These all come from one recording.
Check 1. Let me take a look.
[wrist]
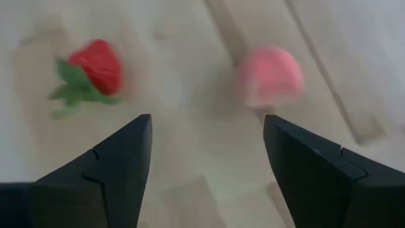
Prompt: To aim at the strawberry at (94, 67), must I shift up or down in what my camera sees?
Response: up

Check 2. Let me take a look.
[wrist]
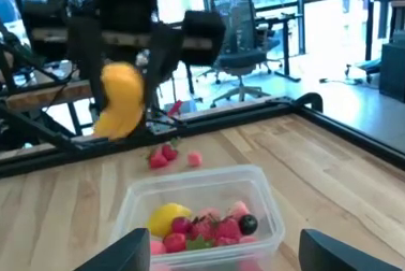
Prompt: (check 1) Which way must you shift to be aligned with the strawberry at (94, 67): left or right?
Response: left

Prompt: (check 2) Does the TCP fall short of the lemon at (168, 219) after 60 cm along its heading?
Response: no

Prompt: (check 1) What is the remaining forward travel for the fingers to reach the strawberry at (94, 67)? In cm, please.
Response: ~4.1 cm

